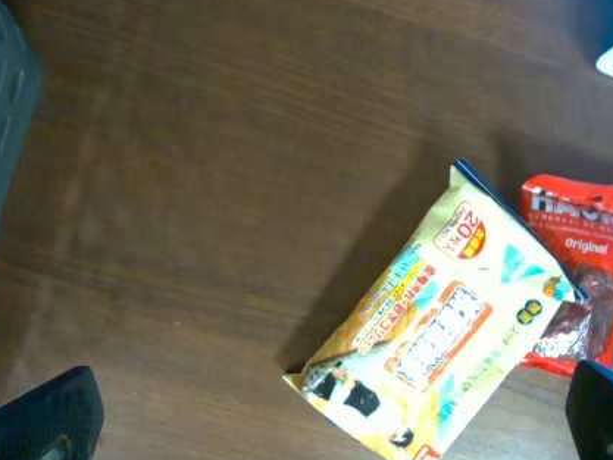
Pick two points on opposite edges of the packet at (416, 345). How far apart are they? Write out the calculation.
Real size ≈ 19.9 cm
Opposite edges: (344, 429), (524, 223)
Apparent size = sqrt((524 - 344)^2 + (429 - 223)^2) = 274 px
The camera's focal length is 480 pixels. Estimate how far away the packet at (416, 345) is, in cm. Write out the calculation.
Distance from the camera = focal length * real size / apparent size = 480 * 19.9 / 274 = 34.9 cm
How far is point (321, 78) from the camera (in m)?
0.37
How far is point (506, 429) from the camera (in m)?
0.39
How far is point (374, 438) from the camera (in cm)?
35.2
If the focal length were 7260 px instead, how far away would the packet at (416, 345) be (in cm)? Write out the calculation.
Distance from the camera = focal length * real size / apparent size = 7260 * 19.9 / 274 = 527.3 cm
